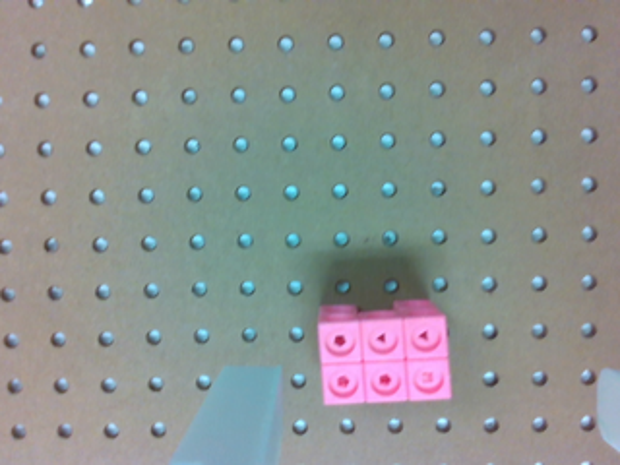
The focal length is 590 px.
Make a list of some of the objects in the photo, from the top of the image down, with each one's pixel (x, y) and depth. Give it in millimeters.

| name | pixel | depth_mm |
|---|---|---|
| pink toy block | [425, 324] | 273 |
| pink toy block | [338, 326] | 274 |
| pink toy block | [382, 330] | 275 |
| pink toy block | [431, 378] | 276 |
| pink toy block | [386, 382] | 278 |
| pink toy block | [343, 384] | 279 |

